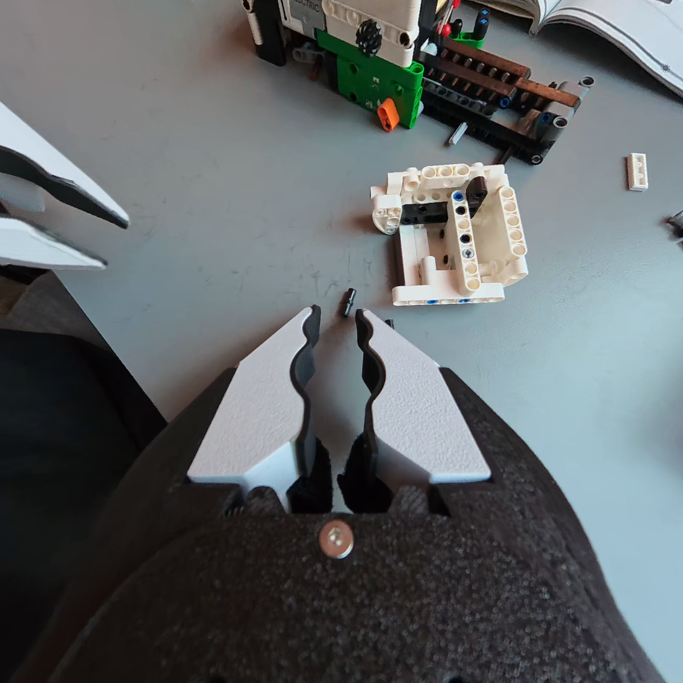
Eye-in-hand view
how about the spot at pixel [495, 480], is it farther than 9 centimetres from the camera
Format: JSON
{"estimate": false}

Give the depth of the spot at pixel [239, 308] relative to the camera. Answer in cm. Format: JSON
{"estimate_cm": 16}

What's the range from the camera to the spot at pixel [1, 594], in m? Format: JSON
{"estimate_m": 0.12}

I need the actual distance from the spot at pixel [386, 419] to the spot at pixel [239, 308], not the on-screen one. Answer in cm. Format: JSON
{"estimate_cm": 12}

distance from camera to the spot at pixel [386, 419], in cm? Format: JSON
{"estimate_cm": 8}

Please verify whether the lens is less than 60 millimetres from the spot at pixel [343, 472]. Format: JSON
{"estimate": false}

